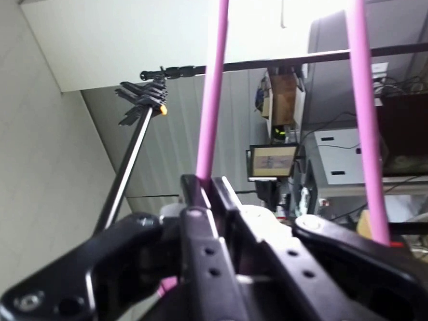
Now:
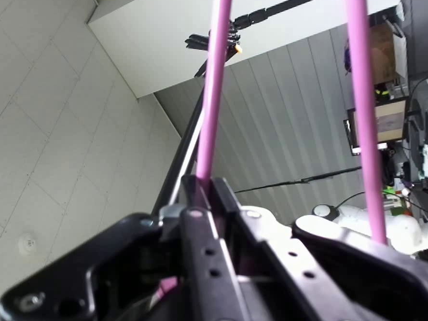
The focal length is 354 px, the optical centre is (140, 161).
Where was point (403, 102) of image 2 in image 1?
[293, 148]
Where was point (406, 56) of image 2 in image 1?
[303, 107]
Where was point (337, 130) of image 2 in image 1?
[240, 157]
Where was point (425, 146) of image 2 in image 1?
[304, 187]
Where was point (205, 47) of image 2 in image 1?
[132, 101]
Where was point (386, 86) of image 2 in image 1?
[284, 128]
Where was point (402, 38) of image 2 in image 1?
[302, 92]
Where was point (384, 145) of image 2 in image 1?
[275, 178]
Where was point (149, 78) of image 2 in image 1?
[79, 75]
